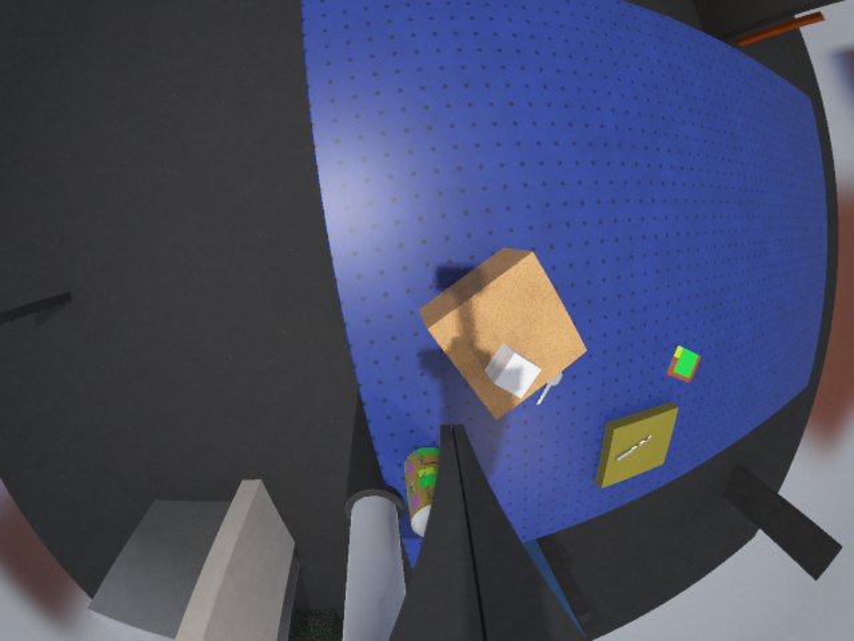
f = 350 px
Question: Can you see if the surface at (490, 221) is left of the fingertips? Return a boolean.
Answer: false

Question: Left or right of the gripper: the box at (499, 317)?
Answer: right

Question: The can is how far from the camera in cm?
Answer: 38.6

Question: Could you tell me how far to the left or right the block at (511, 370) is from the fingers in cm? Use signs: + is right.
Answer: +7.4

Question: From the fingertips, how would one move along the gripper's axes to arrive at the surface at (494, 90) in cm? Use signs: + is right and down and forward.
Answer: [+8.1, -20.9, +34.5]

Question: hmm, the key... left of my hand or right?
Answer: right

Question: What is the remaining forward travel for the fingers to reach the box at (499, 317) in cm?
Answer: 21.7

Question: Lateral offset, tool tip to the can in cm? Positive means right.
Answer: -1.3

